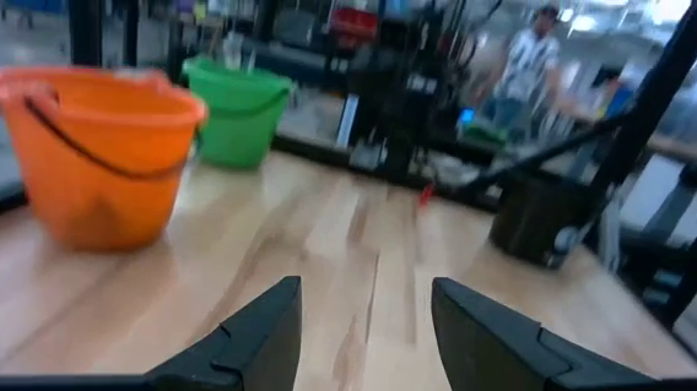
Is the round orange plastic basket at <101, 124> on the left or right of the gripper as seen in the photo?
Left, that's it.
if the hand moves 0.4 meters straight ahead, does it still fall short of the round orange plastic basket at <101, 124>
no
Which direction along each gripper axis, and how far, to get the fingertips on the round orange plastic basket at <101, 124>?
You'd move 0.174 meters left, 0.027 meters up and 0.188 meters forward.
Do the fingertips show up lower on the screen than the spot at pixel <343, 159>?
Yes.
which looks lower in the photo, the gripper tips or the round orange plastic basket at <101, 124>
In the photo, the gripper tips appear lower than the round orange plastic basket at <101, 124>.
